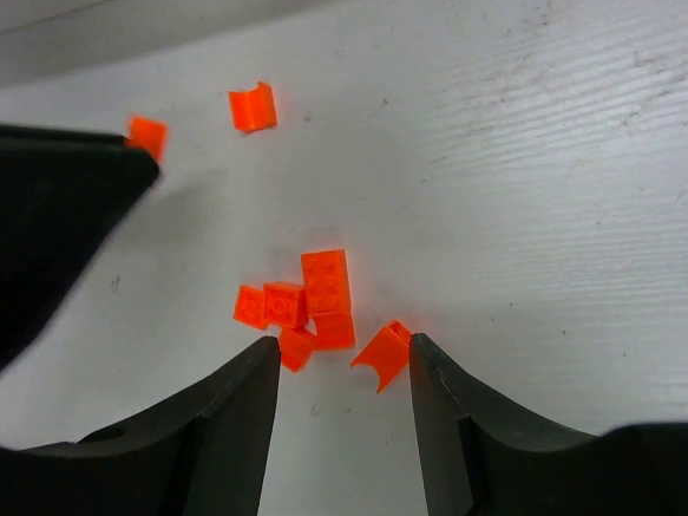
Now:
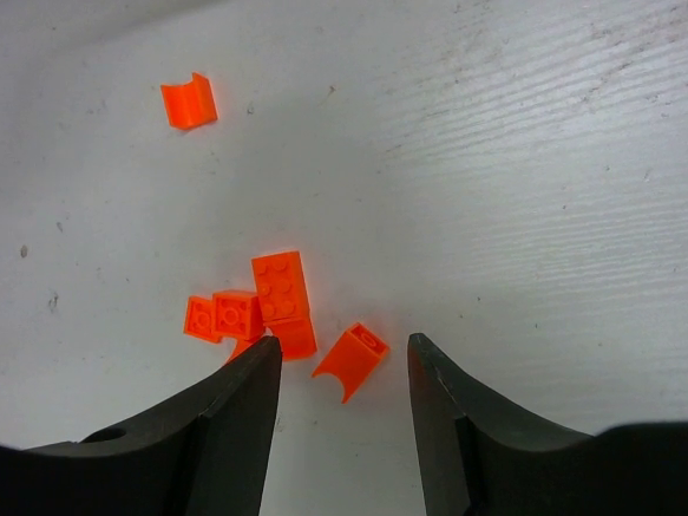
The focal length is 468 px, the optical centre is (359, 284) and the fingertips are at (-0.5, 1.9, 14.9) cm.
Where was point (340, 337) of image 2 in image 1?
[378, 332]
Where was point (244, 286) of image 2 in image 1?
[293, 279]
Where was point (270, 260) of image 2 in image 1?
[318, 256]
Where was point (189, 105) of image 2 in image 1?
[252, 110]
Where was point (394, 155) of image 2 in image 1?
[440, 166]
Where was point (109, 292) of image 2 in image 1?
[166, 277]
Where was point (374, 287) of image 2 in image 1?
[413, 287]
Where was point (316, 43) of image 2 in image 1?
[373, 58]
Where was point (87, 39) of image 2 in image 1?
[164, 46]
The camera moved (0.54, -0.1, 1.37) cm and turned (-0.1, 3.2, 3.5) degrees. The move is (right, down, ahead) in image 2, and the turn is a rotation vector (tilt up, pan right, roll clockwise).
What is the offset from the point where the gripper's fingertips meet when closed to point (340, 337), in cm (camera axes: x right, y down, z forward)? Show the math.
Match in image 1: (378, 332)
Lens distortion: small
With the camera's turn undone = (378, 332) rotated by (0.1, -3.2, -3.5) degrees = (355, 331)
Shift in x = 355 - 340 = 15 px
Pixels from centre = 355 - 359 = -4 px
Depth = (focal length * move right - pixels from centre * move ahead) / shift = (468 * 0.54 - (-4) * 1.37) / 15 = (252.72 - (-5.48)) / 15 = 258.2 / 15 = 17.2 cm
Right of the camera = (x - centre x) * depth / focal length = (340 - 359) * 17.2 / 468 = -0.7 cm
Down from the camera = (y - centre y) * depth / focal length = (337 - 284) * 17.2 / 468 = 1.9 cm
Offset = (right, down, depth) - fingertips = (-0.7, 1.9, 17.2) - (-0.5, 1.9, 14.9) = (-0.2, 0.0, 2.3) cm
Would closing now pinch that exact spot? maybe
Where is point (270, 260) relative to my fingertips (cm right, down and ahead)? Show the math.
Match in image 1: (318, 256)
Lens distortion: small
With the camera's turn undone = (318, 256) rotated by (0.1, -3.2, -3.5) degrees = (290, 258)
Shift in x = 290 - 270 = 20 px
Pixels from centre = 290 - 359 = -69 px
Depth = (focal length * move right - pixels from centre * move ahead) / shift = (468 * 0.54 - (-69) * 1.37) / 20 = (252.72 - (-94.53)) / 20 = 347.25 / 20 = 17.4 cm
Right of the camera = (x - centre x) * depth / focal length = (270 - 359) * 17.4 / 468 = -3.3 cm
Down from the camera = (y - centre y) * depth / focal length = (260 - 284) * 17.4 / 468 = -0.9 cm
Offset = (right, down, depth) - fingertips = (-3.3, -0.9, 17.4) - (-0.5, 1.9, 14.9) = (-2.8, -2.8, 2.5) cm
Would closing now pinch that exact spot? no
